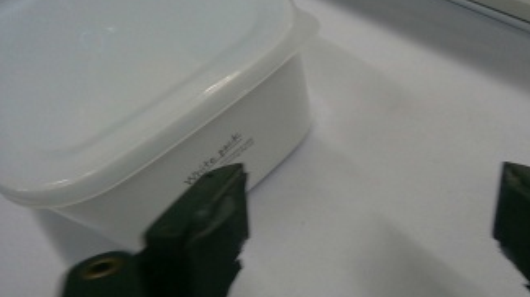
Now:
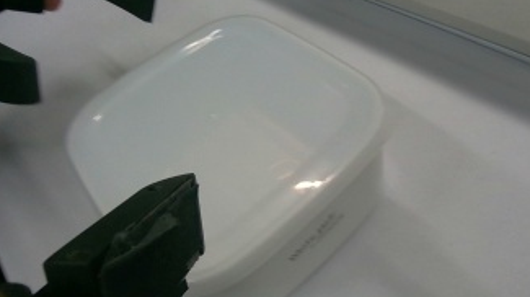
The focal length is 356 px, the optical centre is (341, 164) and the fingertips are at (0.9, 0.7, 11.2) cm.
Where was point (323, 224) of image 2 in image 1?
[226, 145]
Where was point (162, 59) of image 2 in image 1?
out of view
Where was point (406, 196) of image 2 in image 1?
[337, 137]
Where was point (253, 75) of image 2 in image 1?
out of view
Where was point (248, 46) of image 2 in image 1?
out of view
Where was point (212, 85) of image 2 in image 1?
[112, 1]
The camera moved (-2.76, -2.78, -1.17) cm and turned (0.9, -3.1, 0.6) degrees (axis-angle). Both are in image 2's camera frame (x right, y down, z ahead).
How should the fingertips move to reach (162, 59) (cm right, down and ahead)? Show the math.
Match in image 1: out of view, so can't triangulate
Depth ≈ 17.7 cm
Right of the camera = (x − centre x) × depth / focal length = (162 − 341) × 17.7 / 356 = -8.9 cm
Down from the camera = (y − centre y) × depth / focal length = (59 − 164) × 17.7 / 356 = -5.2 cm
Offset = (right, down, depth) − fingertips = (-8.9, -5.2, 17.7) − (0.9, 0.7, 11.2) = (-9.8, -5.9, 6.5) cm
Is that point where the fingertips would close? no
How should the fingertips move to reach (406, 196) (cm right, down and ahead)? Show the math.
Match in image 1: (337, 137)
Lens distortion: small
Without the rotation = (337, 137) rotated by (-0.9, 3.1, -0.6) degrees = (356, 143)
Shift in y = 143 − 196 = -53 px
Pixels from centre = 143 − 164 = -21 px
Depth = (focal length × move down − pixels from centre × move ahead) / shift = (356 × (-2.78) − (-21) × (-1.17)) / (-53) = (-989.68 − 24.57) / (-53) = -1014.25 / (-53) = 19.1 cm
Right of the camera = (x − centre x) × depth / focal length = (406 − 341) × 19.1 / 356 = 3.5 cm
Down from the camera = (y − centre y) × depth / focal length = (196 − 164) × 19.1 / 356 = 1.7 cm
Offset = (right, down, depth) − fingertips = (3.5, 1.7, 19.1) − (0.9, 0.7, 11.2) = (2.6, 1.0, 7.9) cm
Is that point where the fingertips would close? no
